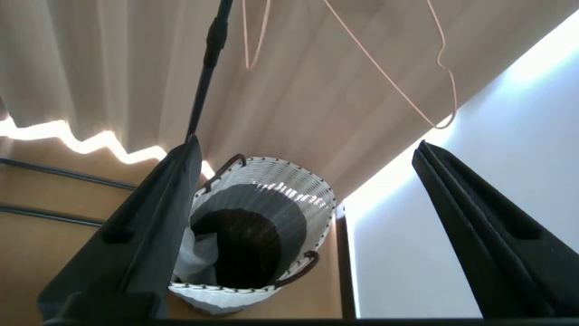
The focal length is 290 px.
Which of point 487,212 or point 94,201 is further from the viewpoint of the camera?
point 94,201

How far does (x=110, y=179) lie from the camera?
106.0 centimetres

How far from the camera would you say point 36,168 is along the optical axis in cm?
97.3

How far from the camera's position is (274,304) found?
109.3 centimetres

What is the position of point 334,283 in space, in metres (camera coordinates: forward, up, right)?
(1.232, -0.511, 0.196)

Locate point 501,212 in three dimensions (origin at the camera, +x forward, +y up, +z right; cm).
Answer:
(12.1, -2.1, 9.0)

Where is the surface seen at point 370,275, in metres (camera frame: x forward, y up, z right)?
(1.107, -0.429, 0.314)

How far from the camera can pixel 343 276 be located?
4.054 ft

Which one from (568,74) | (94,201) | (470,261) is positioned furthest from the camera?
(94,201)

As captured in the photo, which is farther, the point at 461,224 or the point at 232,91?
the point at 232,91

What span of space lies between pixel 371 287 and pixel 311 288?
0.788 ft

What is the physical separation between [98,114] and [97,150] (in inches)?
5.38

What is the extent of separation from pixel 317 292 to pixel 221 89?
874 mm

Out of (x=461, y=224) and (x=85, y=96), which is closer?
(x=461, y=224)

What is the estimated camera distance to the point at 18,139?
991 millimetres

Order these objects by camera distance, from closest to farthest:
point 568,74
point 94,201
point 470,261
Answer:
point 470,261, point 568,74, point 94,201

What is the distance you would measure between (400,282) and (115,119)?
47.04 inches

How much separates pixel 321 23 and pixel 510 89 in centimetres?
57.7

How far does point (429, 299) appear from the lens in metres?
0.868

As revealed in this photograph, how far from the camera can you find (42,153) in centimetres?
100.2

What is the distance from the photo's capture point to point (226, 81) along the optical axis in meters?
0.985

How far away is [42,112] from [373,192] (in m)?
1.298

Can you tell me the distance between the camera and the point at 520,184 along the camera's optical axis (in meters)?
0.744
